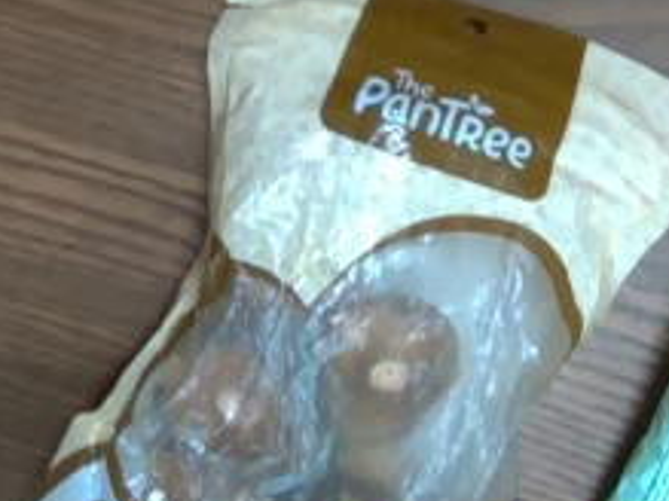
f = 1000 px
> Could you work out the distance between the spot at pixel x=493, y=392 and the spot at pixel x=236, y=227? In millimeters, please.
About 86 mm, straight-line.
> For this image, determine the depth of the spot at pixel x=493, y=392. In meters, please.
Roughly 0.282 m.
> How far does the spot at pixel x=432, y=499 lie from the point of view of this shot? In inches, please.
The depth is 10.9 in.
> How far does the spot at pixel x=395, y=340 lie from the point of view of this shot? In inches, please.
11.1 in or so.
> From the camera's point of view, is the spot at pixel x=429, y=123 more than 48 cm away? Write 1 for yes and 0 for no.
0
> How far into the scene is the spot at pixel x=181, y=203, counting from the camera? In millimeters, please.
It's about 316 mm away.
